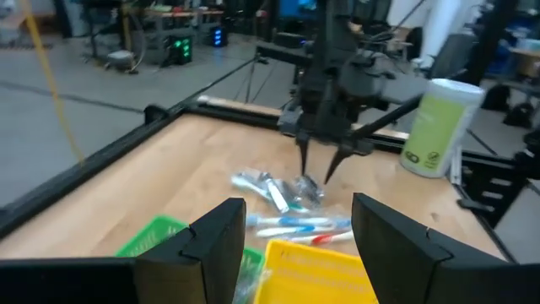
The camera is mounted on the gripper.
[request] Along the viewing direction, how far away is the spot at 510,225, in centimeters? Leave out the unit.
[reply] 195.9
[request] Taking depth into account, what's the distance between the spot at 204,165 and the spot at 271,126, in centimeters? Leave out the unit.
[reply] 27.0
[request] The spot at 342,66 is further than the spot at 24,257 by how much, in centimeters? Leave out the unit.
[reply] 13.8
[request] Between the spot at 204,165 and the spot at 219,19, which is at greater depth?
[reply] spot at 219,19
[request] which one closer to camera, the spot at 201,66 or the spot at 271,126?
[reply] spot at 271,126
